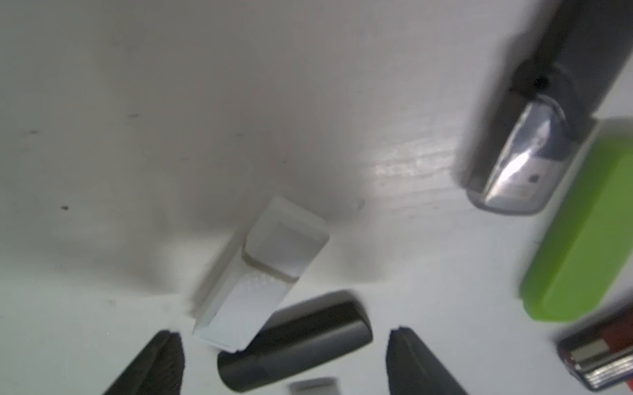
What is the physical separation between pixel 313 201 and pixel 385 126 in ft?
0.089

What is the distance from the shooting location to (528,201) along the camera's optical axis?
0.300ft

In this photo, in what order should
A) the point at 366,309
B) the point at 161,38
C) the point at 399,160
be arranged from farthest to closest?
the point at 366,309 → the point at 399,160 → the point at 161,38

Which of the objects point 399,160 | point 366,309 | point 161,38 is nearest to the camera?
point 161,38

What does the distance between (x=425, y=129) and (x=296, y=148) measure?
0.032m

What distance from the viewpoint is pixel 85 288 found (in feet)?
0.344

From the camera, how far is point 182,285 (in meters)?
0.108

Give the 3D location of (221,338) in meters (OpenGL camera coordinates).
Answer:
(-0.031, -0.042, -0.115)

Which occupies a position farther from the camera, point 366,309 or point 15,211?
point 366,309

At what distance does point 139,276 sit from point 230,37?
74mm

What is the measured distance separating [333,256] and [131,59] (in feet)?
0.243

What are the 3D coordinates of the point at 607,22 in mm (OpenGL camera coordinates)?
(57, 33, -68)

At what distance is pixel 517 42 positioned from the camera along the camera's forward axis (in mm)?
76

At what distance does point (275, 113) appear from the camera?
8.0 cm

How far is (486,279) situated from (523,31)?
7.3 centimetres

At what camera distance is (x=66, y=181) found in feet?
0.277

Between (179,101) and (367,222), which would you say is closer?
(179,101)

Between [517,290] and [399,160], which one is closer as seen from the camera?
[399,160]

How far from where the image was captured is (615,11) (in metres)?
0.067

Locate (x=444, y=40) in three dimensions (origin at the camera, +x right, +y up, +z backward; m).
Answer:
(0.028, 0.033, -0.074)

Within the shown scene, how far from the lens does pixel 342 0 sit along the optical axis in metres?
0.067

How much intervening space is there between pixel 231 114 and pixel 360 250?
0.179 ft

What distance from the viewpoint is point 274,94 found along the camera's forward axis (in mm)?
77
